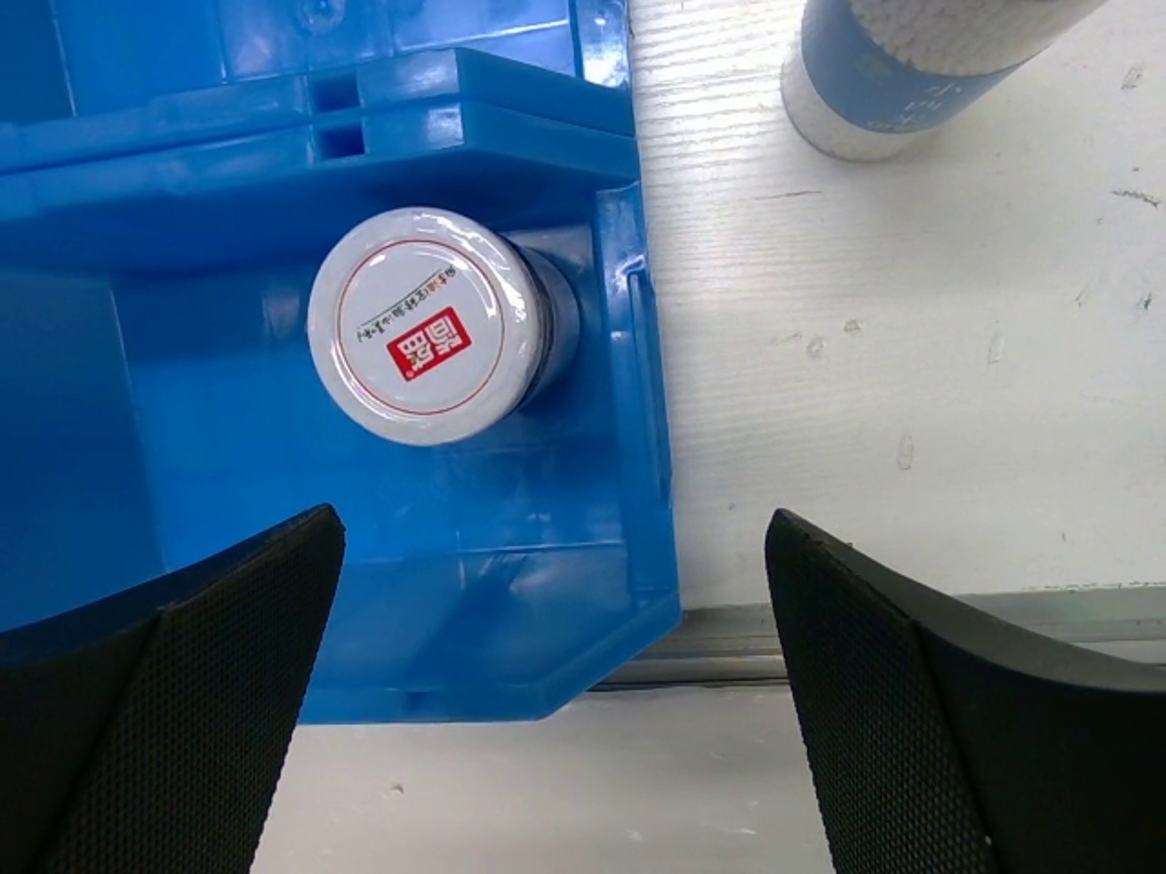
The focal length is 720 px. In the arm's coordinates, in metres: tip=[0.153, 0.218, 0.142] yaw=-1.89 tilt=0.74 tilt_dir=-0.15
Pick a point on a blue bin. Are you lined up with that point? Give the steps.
Blue bin: at (195, 144)
Going straight down, the gripper lands at: (618, 439)
Offset right in the image ≈ -0.091 m
Offset up in the image ≈ 0.084 m
Image right, in the arm's axes = (cos(yaw), sin(yaw)) = (cos(-1.89), sin(-1.89)) = (-0.314, -0.949)
Image up, in the arm's axes = (-sin(yaw), cos(yaw)) = (0.949, -0.314)
Move = offset right × image right + offset up × image up = -0.091 × (-0.314, -0.949) + 0.084 × (0.949, -0.314) = (0.108, 0.060) m
Target = tip + move = (0.153, 0.218) + (0.108, 0.060) = (0.261, 0.278) m
Distance to move = √(0.108² + 0.060²) = 0.124 m
Lined up (within 0.02 m)? 0.124 ≥ 0.02, so no
